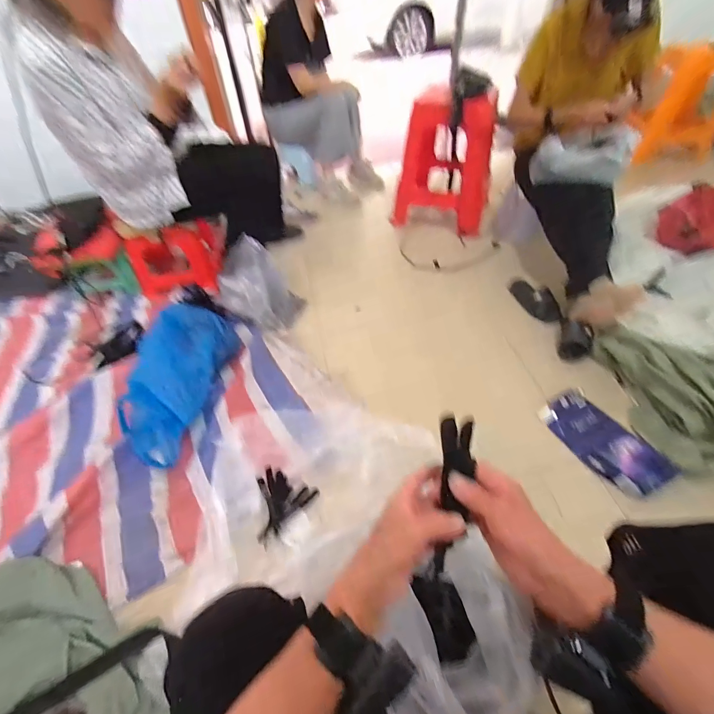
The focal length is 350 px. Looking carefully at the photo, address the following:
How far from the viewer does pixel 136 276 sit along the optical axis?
1432 millimetres

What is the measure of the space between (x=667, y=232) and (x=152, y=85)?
1.813m

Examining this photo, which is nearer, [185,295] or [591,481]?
[591,481]

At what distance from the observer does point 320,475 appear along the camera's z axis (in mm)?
893

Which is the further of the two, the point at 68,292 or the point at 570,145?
the point at 68,292

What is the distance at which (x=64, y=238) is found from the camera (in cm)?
120.8

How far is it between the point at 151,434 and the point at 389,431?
595 millimetres

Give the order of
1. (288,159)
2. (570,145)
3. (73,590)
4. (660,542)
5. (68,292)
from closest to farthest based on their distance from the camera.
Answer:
(660,542)
(73,590)
(570,145)
(68,292)
(288,159)

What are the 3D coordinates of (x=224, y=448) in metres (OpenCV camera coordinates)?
(-0.333, 0.228, 0.888)

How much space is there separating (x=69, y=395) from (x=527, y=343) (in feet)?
4.668

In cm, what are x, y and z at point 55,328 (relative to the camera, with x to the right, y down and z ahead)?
(-111.9, -10.7, 131.3)

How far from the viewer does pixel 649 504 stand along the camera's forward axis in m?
0.803

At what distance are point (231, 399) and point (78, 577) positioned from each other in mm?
500

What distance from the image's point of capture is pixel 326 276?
1.418 meters

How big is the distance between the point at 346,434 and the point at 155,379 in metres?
0.504

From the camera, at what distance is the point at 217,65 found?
2.047 m

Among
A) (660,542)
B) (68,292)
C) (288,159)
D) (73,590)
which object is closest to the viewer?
(660,542)

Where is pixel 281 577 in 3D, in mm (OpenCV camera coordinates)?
(-151, 438, 706)

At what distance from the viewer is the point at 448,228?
1.626m

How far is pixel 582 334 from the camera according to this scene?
108.4 centimetres

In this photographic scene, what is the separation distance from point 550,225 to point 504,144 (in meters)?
0.872

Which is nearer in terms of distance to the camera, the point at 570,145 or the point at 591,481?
the point at 591,481

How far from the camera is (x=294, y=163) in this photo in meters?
2.011
